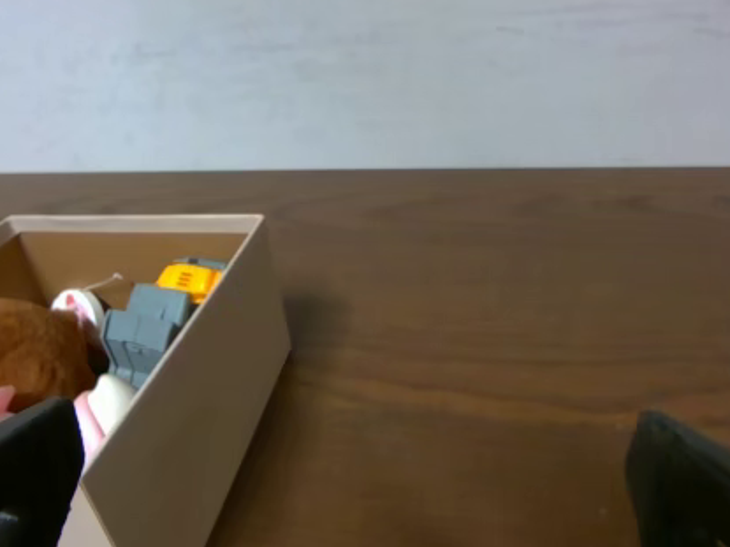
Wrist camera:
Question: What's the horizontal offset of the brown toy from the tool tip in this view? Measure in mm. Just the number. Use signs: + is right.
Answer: -175

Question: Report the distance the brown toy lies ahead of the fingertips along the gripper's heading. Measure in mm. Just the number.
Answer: 167

